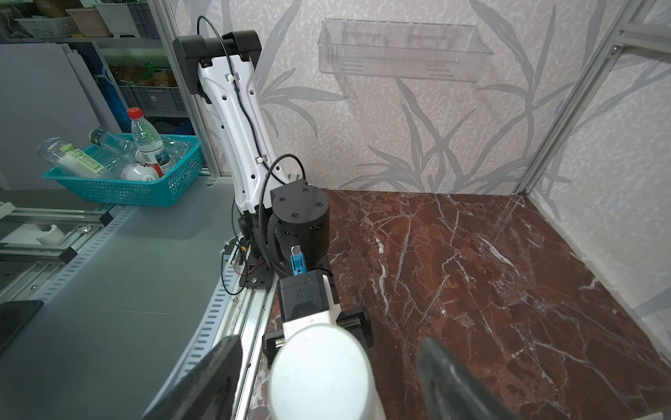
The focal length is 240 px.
- the surface at x=98, y=183 camera depth: 0.645 m
- lens-to-surface at x=76, y=178 distance: 0.634 m
- the surface at x=320, y=314 depth: 0.147 m
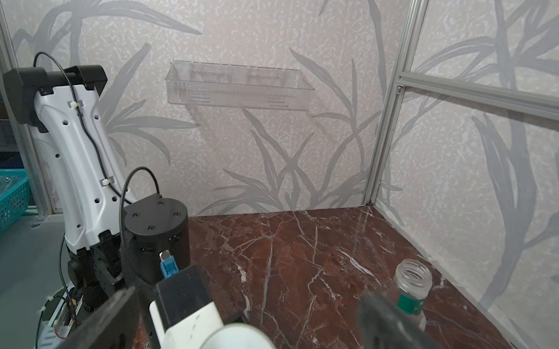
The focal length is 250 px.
- the surface at x=485, y=29 camera depth: 0.578 m
- lens-to-surface at x=184, y=339 distance: 0.141 m
- the surface at x=66, y=100 depth: 0.279 m
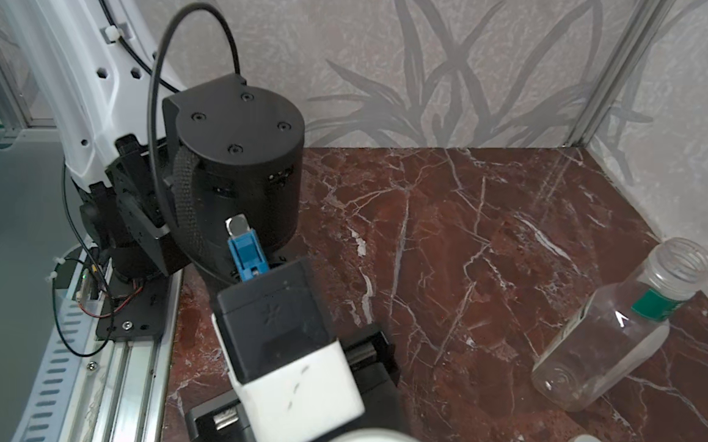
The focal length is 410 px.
- the surface at x=33, y=106 camera depth: 0.649 m
- lens-to-surface at x=515, y=24 distance: 0.717 m
- the surface at x=576, y=0 depth: 0.708 m
